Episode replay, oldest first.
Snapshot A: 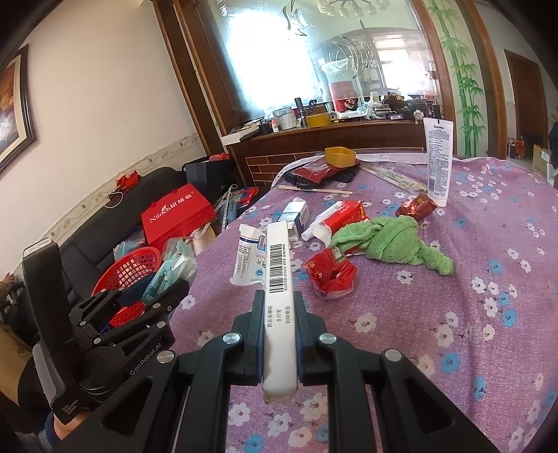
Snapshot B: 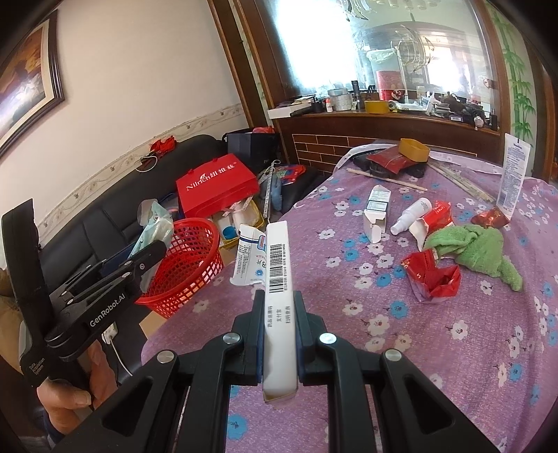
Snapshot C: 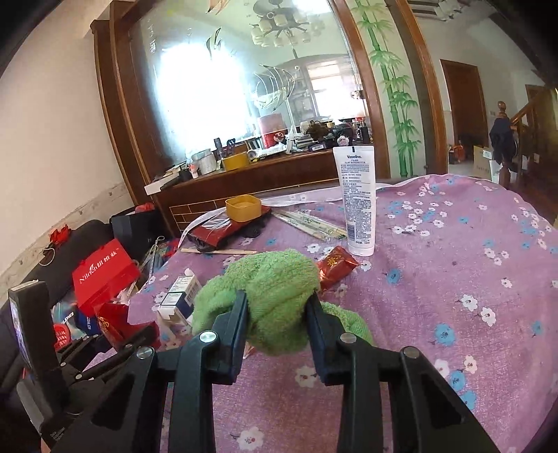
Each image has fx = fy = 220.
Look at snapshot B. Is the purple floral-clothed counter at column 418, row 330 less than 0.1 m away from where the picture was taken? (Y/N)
N
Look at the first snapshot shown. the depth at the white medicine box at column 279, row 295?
About 0.11 m
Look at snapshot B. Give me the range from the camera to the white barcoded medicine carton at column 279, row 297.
About 0.10 m
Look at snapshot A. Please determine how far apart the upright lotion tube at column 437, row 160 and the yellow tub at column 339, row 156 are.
About 0.23 m
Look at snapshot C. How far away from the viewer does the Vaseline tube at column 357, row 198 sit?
About 0.27 m
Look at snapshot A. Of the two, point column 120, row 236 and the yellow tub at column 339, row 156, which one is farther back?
Point column 120, row 236
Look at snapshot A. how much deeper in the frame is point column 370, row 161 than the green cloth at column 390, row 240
About 0.29 m
